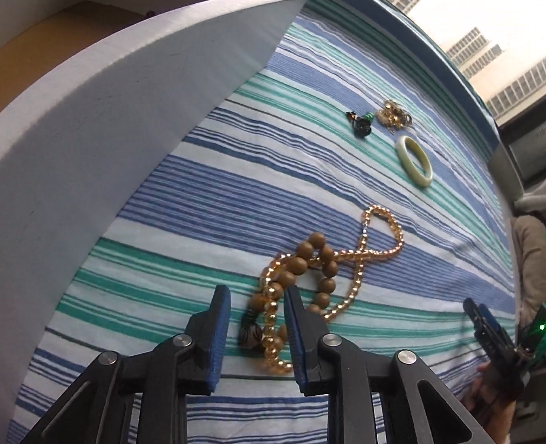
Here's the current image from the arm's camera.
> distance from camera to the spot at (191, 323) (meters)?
0.085
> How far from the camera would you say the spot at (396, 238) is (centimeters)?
22.4
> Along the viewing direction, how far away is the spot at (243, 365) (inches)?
4.9
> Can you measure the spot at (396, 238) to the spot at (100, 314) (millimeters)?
246
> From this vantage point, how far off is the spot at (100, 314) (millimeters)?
100
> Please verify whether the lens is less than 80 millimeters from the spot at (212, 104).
No.
